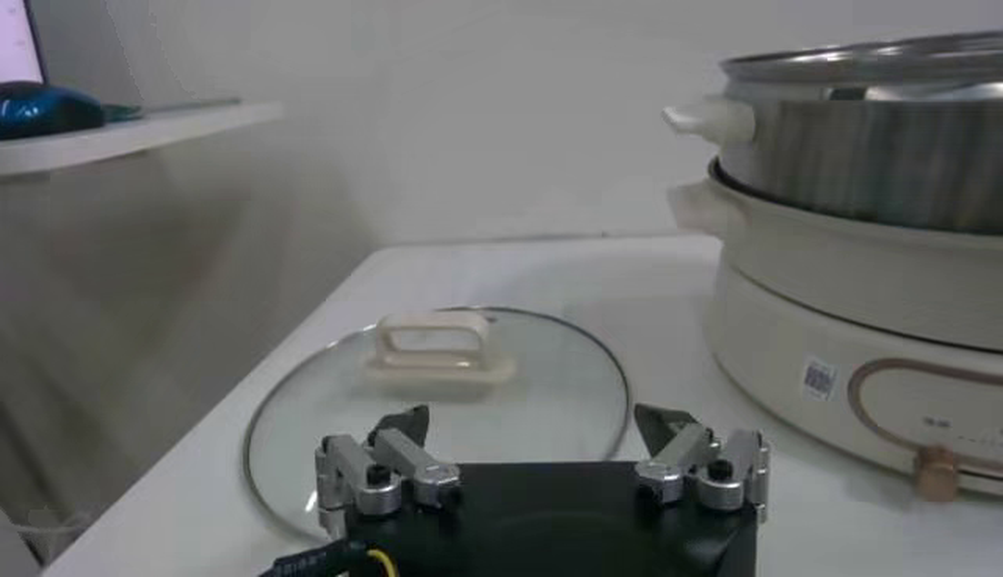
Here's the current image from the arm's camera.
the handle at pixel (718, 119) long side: 2 inches
